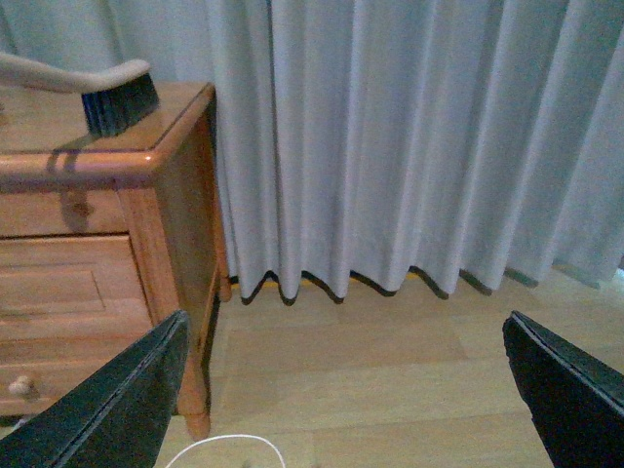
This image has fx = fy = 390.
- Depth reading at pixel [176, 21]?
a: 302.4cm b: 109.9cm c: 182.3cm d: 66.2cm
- d
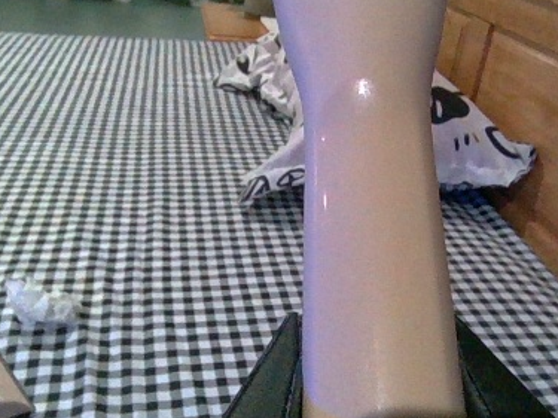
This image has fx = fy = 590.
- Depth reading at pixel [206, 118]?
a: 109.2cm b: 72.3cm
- a
